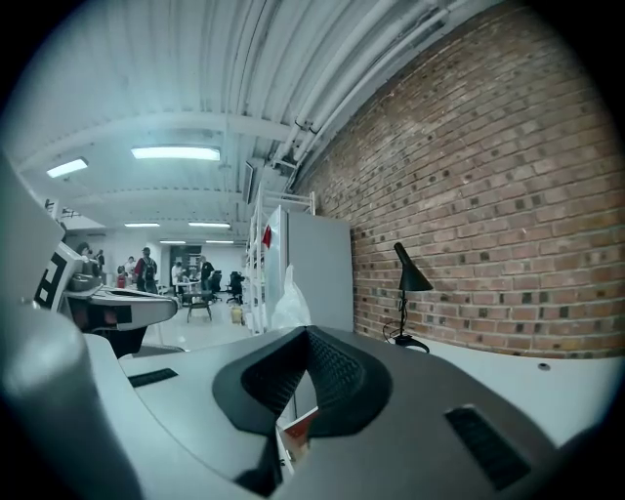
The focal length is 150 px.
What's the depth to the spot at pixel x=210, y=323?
2.564 m
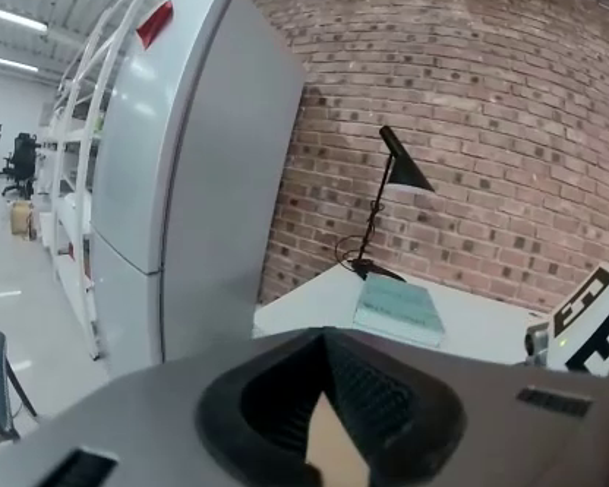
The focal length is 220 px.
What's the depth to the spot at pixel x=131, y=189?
0.481 m
